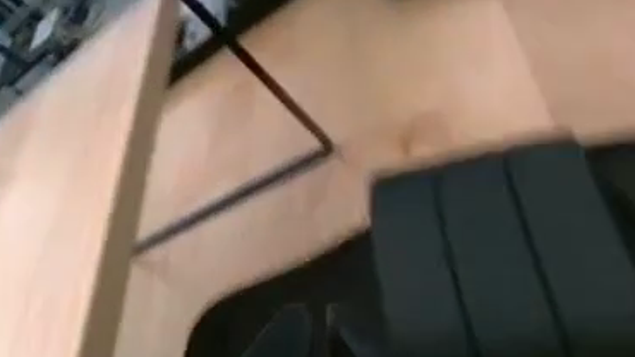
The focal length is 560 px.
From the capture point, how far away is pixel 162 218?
43.1cm

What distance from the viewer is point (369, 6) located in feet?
1.343

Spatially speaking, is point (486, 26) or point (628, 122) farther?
point (486, 26)

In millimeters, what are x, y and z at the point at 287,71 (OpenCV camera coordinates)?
(-24, -81, 431)

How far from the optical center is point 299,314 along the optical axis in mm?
98

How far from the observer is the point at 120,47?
278 mm

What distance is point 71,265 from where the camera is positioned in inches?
7.47

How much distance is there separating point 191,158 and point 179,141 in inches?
1.46

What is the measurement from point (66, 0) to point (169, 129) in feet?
14.744

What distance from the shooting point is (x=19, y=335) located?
183mm

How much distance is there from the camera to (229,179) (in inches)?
15.91

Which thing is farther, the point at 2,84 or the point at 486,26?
the point at 2,84

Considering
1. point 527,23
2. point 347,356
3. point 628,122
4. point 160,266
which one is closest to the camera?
point 347,356

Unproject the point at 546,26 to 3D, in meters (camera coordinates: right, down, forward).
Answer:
(0.116, -0.077, 0.304)

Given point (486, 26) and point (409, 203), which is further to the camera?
point (486, 26)

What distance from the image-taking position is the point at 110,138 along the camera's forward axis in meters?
0.227

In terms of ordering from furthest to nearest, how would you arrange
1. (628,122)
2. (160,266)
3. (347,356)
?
(160,266) > (628,122) > (347,356)

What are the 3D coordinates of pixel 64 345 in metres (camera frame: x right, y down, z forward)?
(-0.080, 0.053, 0.165)

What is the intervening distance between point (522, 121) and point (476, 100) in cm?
3.2

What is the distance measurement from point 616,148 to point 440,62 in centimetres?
12.1

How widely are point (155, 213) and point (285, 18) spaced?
0.196 meters

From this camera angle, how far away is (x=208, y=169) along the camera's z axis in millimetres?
427

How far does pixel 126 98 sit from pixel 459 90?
0.582ft
